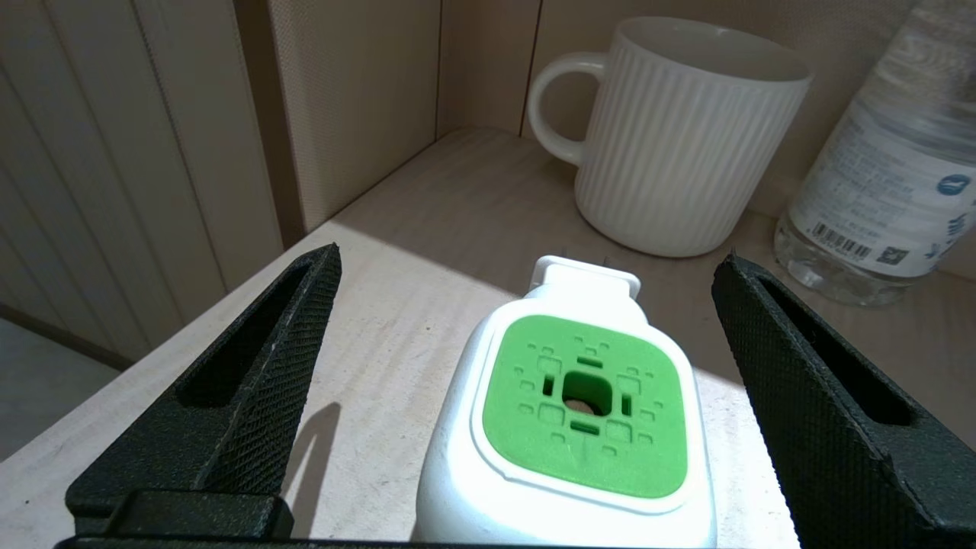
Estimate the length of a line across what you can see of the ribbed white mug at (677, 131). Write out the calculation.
Actual span ~ 11.4 cm
Edges: (550, 62), (760, 177)
Apparent span = sqrt((760 - 550)**2 + (177 - 62)**2) = 239 px
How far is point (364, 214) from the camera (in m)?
0.25
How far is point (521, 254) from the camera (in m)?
0.24
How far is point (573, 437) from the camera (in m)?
0.08
